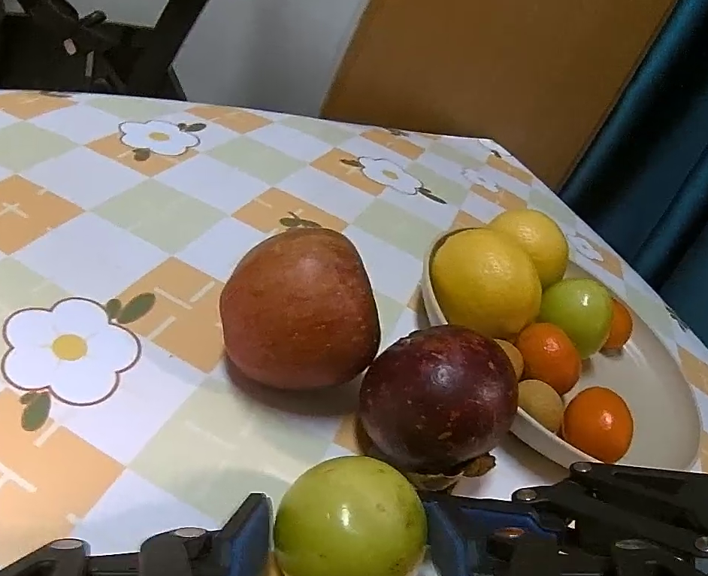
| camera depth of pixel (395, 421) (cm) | 18 |
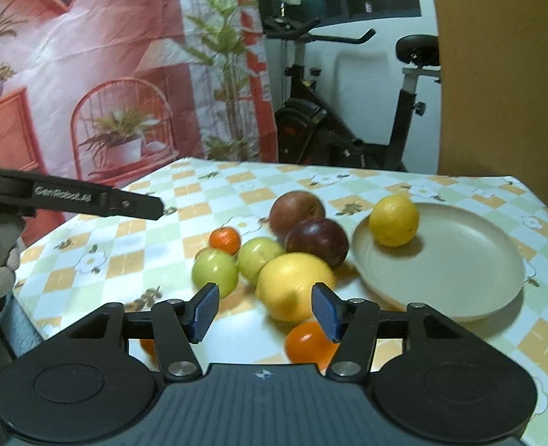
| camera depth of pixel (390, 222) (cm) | 26 |
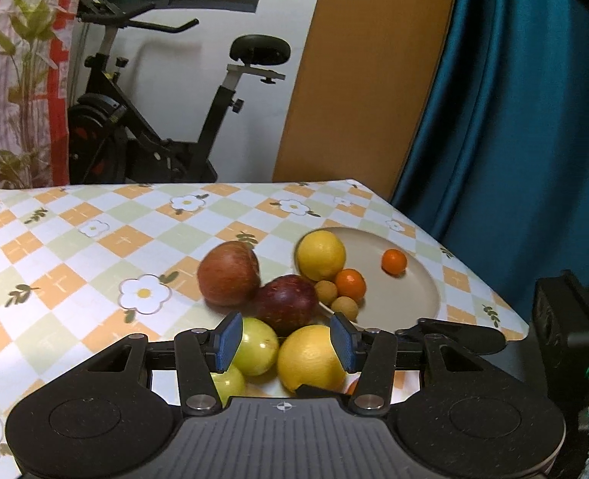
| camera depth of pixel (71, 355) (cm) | 17 |
